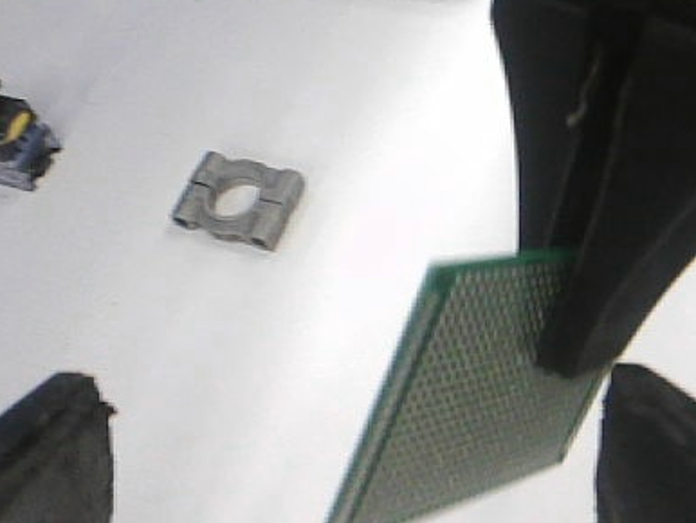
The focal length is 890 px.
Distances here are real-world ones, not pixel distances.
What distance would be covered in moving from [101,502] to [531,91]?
10.5 cm

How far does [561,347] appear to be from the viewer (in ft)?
0.582

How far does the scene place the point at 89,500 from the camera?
110mm

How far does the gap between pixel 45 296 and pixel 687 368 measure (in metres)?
0.267

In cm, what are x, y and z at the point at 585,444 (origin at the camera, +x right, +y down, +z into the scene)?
(8.3, 6.4, 31.6)

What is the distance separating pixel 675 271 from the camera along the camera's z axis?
0.165m

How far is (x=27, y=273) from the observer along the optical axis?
406 mm

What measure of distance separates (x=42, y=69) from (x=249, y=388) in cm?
23.2

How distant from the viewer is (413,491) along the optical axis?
0.181m

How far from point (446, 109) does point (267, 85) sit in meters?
0.092

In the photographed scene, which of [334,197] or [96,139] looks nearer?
[334,197]

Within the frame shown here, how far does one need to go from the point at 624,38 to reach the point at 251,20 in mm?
334

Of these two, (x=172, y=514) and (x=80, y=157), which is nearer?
(x=172, y=514)

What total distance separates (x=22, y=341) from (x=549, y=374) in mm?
270

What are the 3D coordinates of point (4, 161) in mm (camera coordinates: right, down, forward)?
(-159, -46, 411)

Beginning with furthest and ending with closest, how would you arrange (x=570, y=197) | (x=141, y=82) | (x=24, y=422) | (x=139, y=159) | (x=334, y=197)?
(x=141, y=82) → (x=139, y=159) → (x=334, y=197) → (x=570, y=197) → (x=24, y=422)

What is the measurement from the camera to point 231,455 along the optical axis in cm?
34.1

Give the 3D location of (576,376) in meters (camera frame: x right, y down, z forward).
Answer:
(0.046, 0.023, 0.180)

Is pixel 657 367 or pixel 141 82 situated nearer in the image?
pixel 657 367

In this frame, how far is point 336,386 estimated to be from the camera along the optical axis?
0.346 meters

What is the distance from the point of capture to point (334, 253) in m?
0.378

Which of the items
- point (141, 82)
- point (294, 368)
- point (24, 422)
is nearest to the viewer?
point (24, 422)

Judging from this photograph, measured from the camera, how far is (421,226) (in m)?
0.377
